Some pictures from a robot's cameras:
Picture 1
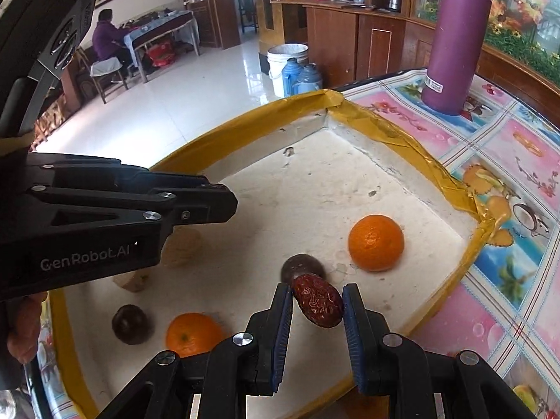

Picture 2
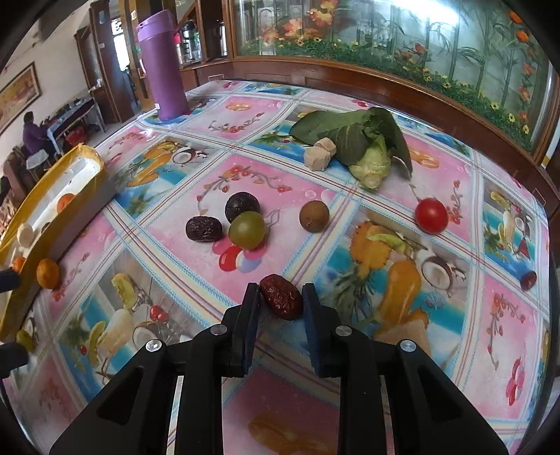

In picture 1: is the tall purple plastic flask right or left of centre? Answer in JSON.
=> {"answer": "right"}
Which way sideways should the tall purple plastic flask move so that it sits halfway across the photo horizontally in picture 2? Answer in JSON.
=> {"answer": "right"}
